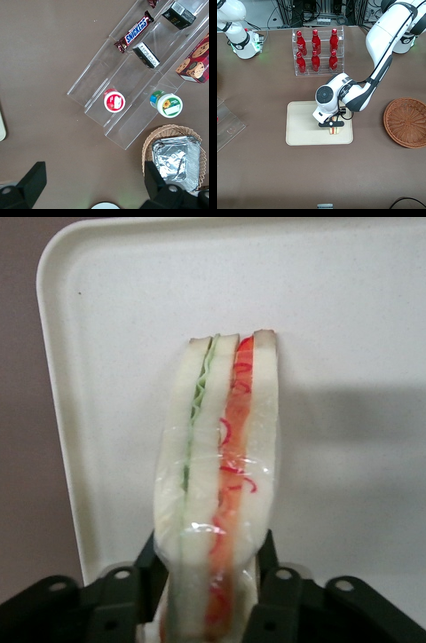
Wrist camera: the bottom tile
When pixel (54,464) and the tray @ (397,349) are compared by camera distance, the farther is pixel (54,464).
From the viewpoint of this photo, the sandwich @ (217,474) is 13.7 cm away.
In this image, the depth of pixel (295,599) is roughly 10.0 cm.
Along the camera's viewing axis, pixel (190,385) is 16.1 cm out.
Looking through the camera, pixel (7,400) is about 22.7 cm away.
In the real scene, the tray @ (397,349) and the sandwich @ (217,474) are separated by 11.5 cm, point to point.
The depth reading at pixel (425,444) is 17.8 cm.
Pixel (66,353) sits 20.5 cm from the camera.
